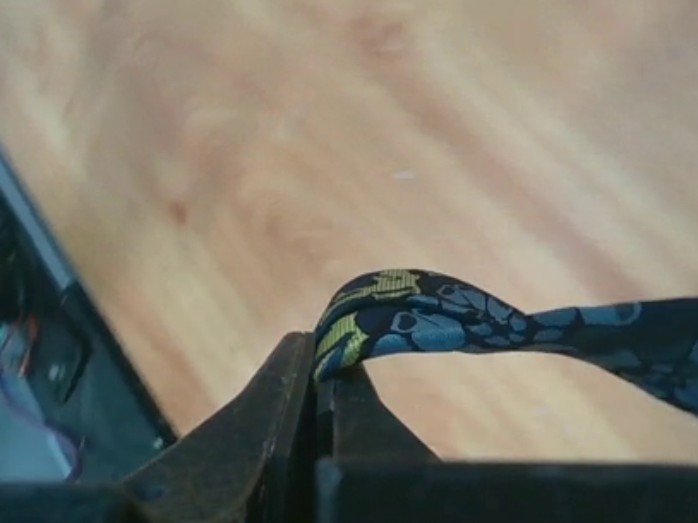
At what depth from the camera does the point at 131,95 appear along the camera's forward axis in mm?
429

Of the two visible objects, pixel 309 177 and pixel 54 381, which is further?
pixel 54 381

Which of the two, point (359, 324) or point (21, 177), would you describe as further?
point (21, 177)

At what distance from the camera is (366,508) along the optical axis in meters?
0.033

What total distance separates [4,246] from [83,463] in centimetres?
17.2

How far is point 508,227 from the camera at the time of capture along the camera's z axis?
0.274 meters

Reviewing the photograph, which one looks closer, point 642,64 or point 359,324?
point 359,324

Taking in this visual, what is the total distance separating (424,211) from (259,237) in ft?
0.341

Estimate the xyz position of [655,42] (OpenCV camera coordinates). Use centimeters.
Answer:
(9.6, -6.8, 22.8)

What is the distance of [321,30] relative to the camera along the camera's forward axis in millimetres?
321

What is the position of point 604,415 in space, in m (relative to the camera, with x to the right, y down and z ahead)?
(0.090, 0.055, 0.259)

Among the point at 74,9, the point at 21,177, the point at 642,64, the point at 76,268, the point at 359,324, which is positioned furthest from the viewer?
the point at 21,177

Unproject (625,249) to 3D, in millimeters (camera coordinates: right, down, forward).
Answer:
(92, -4, 245)

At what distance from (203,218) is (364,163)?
0.398ft

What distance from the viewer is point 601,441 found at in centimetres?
26.1

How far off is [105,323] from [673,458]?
37.5cm

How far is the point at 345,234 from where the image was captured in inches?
13.00

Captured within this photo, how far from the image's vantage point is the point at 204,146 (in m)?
0.389

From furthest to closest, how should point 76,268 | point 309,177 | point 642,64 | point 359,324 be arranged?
point 76,268, point 309,177, point 642,64, point 359,324

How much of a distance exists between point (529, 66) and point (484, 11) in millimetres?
28

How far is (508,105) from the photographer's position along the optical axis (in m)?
0.266

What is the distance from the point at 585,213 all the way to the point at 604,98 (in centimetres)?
3.9

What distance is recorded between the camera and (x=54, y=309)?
52.0 cm
